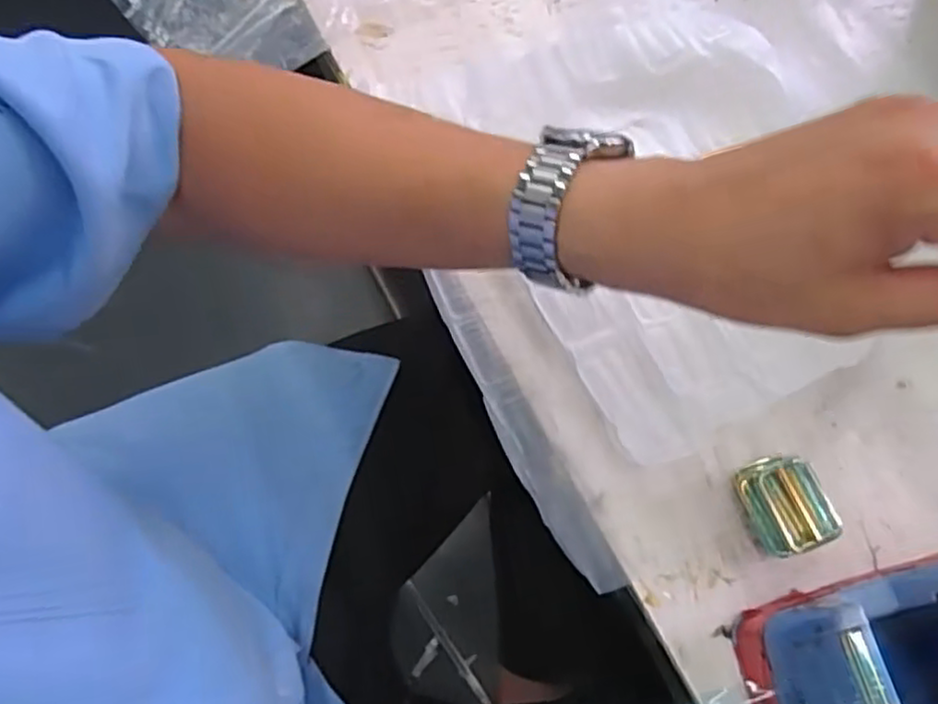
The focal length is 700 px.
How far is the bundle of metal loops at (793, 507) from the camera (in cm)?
36.3
